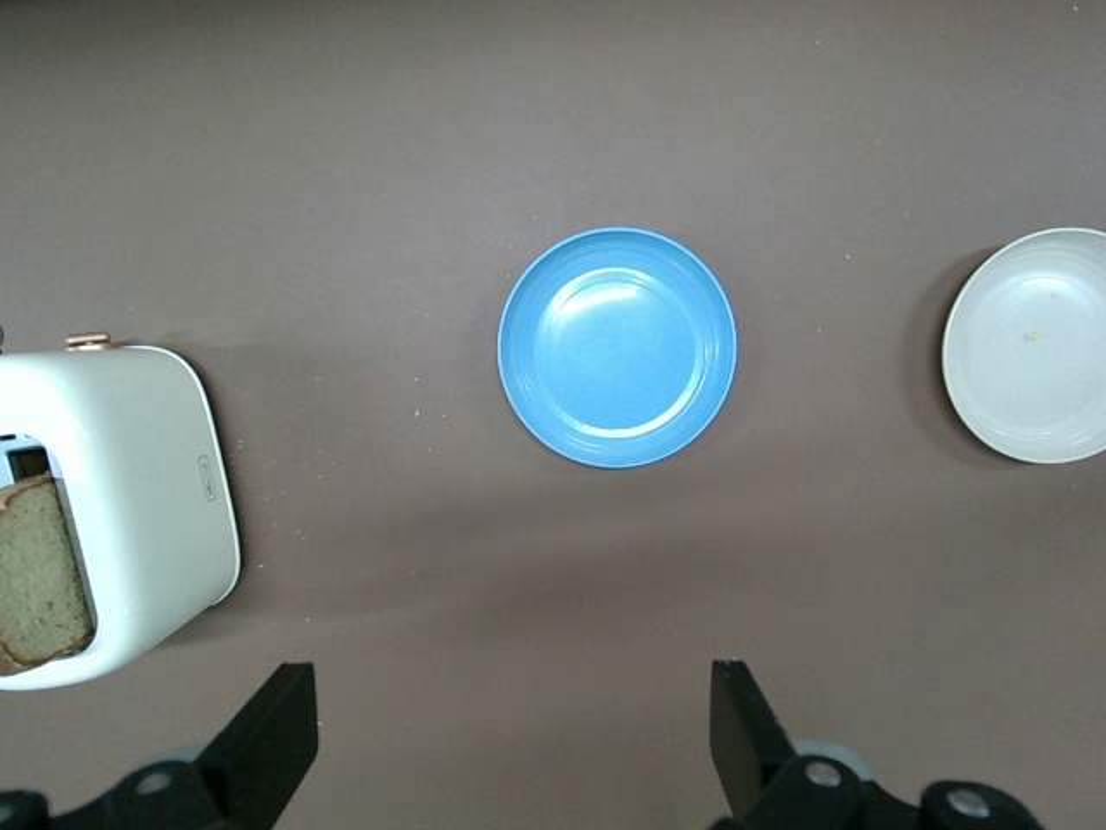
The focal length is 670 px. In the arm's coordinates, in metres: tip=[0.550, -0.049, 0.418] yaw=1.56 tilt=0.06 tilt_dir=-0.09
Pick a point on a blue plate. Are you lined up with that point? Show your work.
Blue plate: at (616, 327)
Spot straight below the gripper: (548, 424)
Error right in the picture: about 0.058 m
Error up in the picture: about 0.080 m
Picture right, in the arm's axes = (cos(yaw), sin(yaw)) = (cos(1.56), sin(1.56)) = (0.011, 1.000)
Picture up, in the arm's axes = (-sin(yaw), cos(yaw)) = (-1.000, 0.011)
Move = error right * picture right + error up * picture up = 0.058 * (0.011, 1.000) + 0.080 * (-1.000, 0.011) = (-0.079, 0.059) m
Goal = tip + move = (0.550, -0.049) + (-0.079, 0.059) = (0.471, 0.010) m
Distance to move = sqrt((-0.079)^2 + 0.059^2) = 0.099 m
Lined up (within 0.02 m)? 0.099 >= 0.02, so no
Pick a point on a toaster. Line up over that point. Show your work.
Toaster: at (101, 414)
Spot straight below the gripper: (548, 424)
Error right in the picture: about -0.293 m
Error up in the picture: about 0.033 m
Picture right, in the arm's axes = (cos(yaw), sin(yaw)) = (cos(1.56), sin(1.56)) = (0.011, 1.000)
Picture up, in the arm's axes = (-sin(yaw), cos(yaw)) = (-1.000, 0.011)
Move = error right * picture right + error up * picture up = -0.293 * (0.011, 1.000) + 0.033 * (-1.000, 0.011) = (-0.036, -0.293) m
Goal = tip + move = (0.550, -0.049) + (-0.036, -0.293) = (0.514, -0.342) m
Distance to move = sqrt((-0.036)^2 + (-0.293)^2) = 0.295 m
Lined up to begin with (within 0.02 m)? 0.295 >= 0.02, so no
